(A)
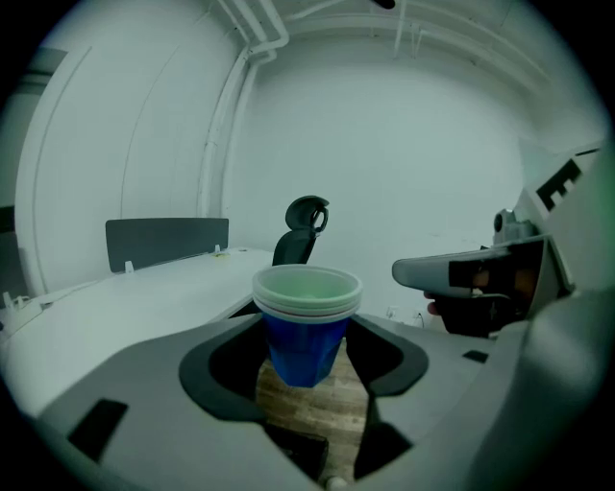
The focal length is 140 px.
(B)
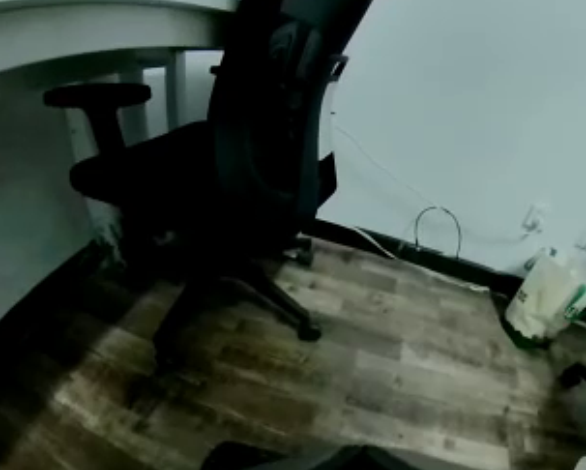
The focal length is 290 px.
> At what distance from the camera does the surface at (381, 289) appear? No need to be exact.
Approximately 1.03m.
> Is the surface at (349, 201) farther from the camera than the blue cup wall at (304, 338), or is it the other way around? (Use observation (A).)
The farther one is the surface at (349, 201).
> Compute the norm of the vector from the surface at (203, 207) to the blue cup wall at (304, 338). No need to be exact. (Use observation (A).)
It comes to 1.10m.
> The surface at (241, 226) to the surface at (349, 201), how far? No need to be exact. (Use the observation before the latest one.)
Best guess: 0.99m.
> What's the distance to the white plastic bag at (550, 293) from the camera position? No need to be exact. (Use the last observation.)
Roughly 0.71m from the viewpoint.
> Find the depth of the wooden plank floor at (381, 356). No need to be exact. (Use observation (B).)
About 0.77m.
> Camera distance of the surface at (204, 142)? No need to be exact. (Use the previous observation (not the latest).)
That's 0.79m.
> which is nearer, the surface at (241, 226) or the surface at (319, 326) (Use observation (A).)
The surface at (319, 326), I think.
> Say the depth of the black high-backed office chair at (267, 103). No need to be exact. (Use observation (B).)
It's roughly 0.54m from the lens.
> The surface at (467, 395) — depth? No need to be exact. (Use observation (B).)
It's roughly 0.65m from the lens.
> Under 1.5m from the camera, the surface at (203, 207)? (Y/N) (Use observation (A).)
Y
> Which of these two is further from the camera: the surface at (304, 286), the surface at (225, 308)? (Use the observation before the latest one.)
the surface at (225, 308)
